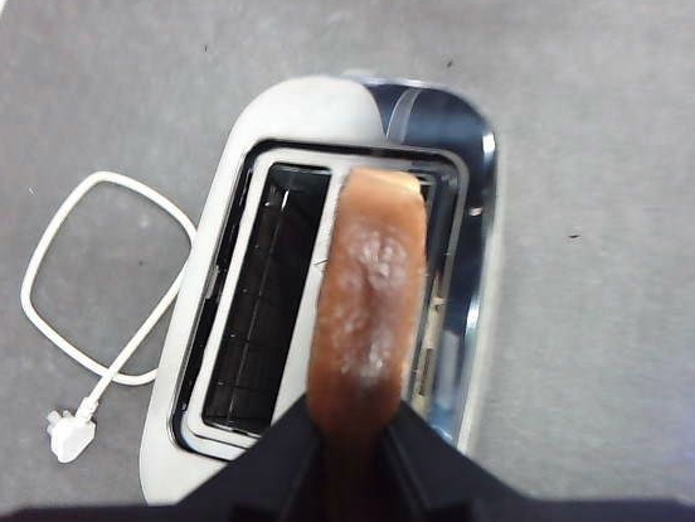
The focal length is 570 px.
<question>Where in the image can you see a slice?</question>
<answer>(364, 308)</answer>
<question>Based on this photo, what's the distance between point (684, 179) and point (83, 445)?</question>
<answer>They're about 52.7 centimeters apart.</answer>
